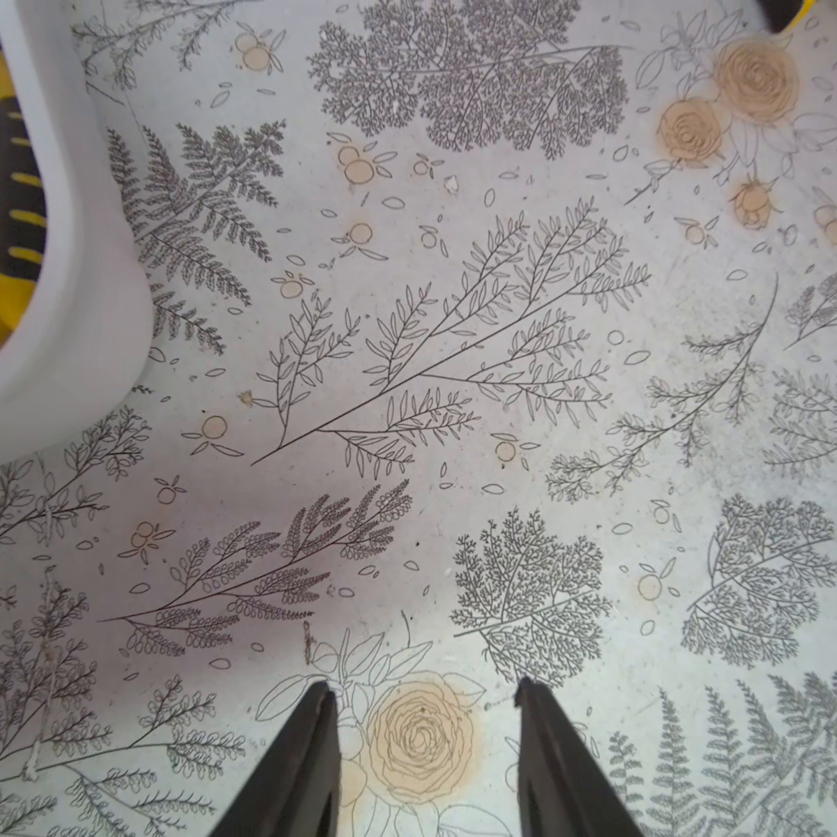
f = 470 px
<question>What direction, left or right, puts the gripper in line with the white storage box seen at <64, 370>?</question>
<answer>Left.</answer>
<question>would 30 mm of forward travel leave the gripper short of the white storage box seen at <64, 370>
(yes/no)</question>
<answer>Yes.</answer>
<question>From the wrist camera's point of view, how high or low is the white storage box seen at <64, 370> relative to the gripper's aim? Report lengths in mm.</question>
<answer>Up by 48 mm.</answer>
